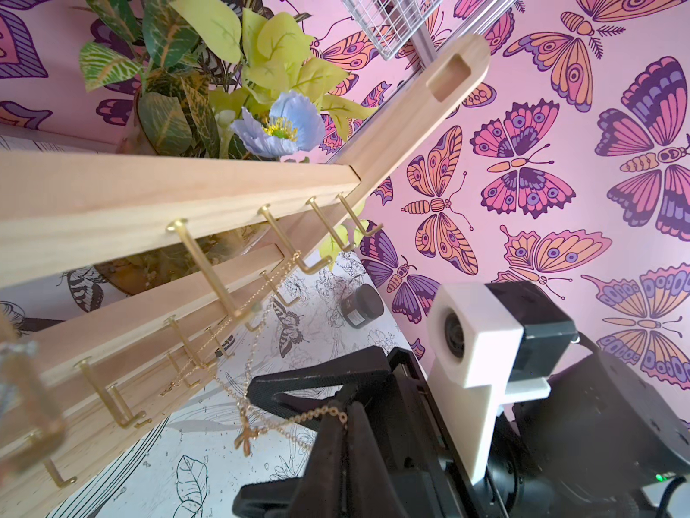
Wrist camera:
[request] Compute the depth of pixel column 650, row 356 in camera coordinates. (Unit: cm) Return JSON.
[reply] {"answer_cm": 55.1}
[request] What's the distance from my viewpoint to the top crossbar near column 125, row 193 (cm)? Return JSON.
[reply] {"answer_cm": 6.8}
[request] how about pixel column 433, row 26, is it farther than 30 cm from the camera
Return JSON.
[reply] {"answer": true}
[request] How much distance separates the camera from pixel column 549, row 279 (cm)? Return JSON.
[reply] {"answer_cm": 61.9}
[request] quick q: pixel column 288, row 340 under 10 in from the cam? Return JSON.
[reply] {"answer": false}
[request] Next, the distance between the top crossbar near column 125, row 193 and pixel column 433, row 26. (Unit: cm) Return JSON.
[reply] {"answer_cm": 71.9}
